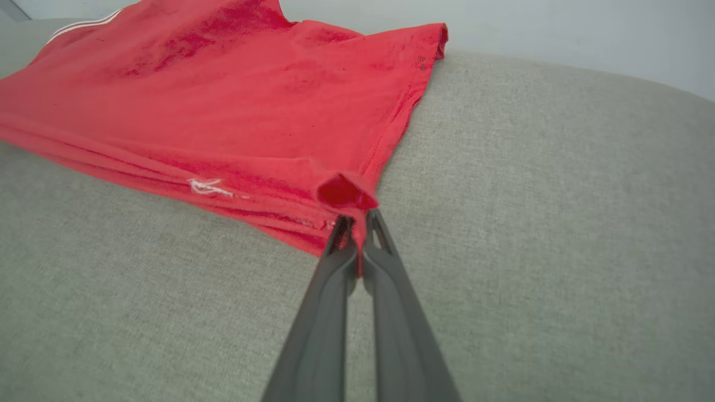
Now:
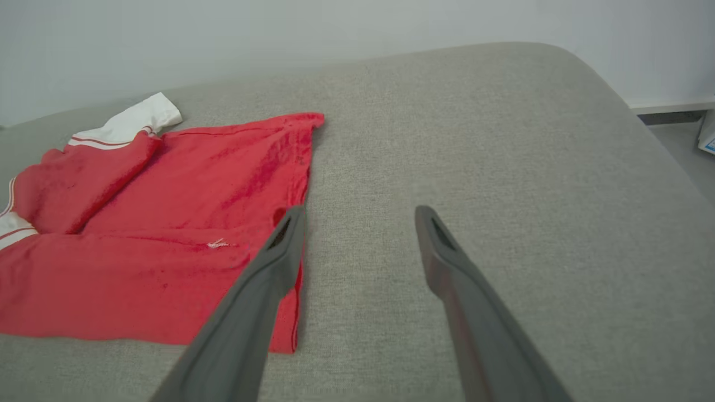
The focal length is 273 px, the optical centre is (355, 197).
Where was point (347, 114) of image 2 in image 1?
[425, 153]
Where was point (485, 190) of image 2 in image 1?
[616, 382]
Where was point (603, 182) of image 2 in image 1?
out of view
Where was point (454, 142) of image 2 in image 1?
[585, 269]
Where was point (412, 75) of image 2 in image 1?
[533, 111]
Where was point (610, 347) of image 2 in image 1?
out of view
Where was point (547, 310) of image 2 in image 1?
out of view
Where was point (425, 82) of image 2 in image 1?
[553, 132]
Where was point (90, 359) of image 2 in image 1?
out of view
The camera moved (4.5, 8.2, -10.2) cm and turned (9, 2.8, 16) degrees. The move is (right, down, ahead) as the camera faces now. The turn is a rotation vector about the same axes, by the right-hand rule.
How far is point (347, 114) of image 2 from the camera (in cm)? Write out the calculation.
In image 1: (425, 153)
Lens distortion: small
Without the rotation = (425, 153) rotated by (-9, -2.8, -16) degrees = (401, 181)
Disparity in y = 181 − 114 = 67 px
Pixels from centre = 181 − 197 = -16 px
Depth = (focal length × move down − pixels from centre × move ahead) ÷ disparity = (273 × 8.2 − (-16) × (-10.2)) ÷ 67 = (2238.6 − 163.2) ÷ 67 = 2075.4 ÷ 67 = 31.0 cm
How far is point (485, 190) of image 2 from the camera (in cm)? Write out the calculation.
In image 1: (616, 382)
Lens distortion: too large to triangulate
Estimated depth ≈ 22.7 cm
